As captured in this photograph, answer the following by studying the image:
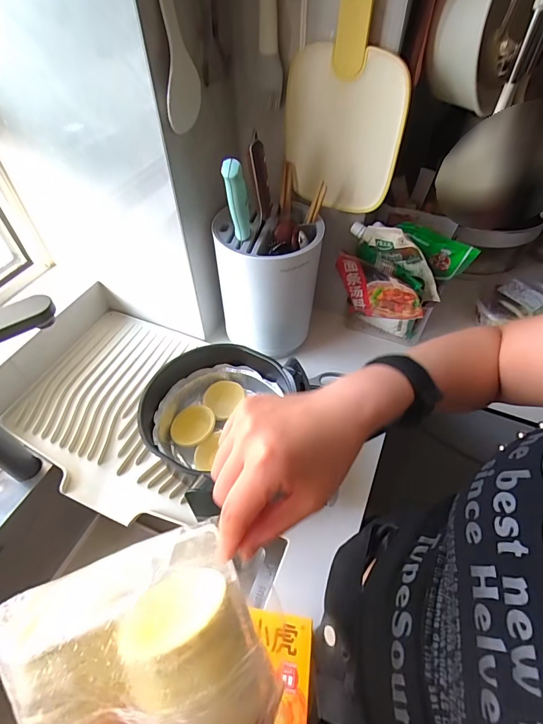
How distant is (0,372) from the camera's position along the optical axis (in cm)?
61.3

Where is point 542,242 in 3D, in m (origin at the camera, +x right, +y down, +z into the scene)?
(0.660, -0.291, 0.913)

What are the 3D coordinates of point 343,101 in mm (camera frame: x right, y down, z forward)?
(99, -357, 514)

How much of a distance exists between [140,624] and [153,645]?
1.5 cm

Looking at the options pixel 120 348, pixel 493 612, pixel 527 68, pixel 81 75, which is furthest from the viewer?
pixel 120 348

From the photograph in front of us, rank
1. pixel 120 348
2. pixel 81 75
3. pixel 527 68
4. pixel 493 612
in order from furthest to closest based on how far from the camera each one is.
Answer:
pixel 120 348 > pixel 527 68 > pixel 81 75 > pixel 493 612

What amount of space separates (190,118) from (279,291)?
0.255m

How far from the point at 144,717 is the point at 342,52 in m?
0.785

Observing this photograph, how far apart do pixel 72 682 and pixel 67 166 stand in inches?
23.73

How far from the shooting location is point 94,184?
55.4 centimetres

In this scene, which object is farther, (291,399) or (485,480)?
(291,399)

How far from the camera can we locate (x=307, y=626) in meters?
0.391

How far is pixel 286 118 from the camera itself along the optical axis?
0.578m

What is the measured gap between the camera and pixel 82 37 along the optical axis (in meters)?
0.411

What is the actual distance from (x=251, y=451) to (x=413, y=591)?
0.174 meters

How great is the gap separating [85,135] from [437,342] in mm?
515

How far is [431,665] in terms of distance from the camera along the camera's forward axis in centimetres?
23.8

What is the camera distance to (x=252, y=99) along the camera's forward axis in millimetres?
532

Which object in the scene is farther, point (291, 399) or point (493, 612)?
point (291, 399)

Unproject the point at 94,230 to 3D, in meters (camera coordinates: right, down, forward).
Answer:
(-0.302, -0.224, 0.641)

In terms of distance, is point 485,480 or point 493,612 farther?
point 485,480

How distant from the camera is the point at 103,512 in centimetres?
55.3

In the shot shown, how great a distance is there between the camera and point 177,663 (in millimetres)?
204
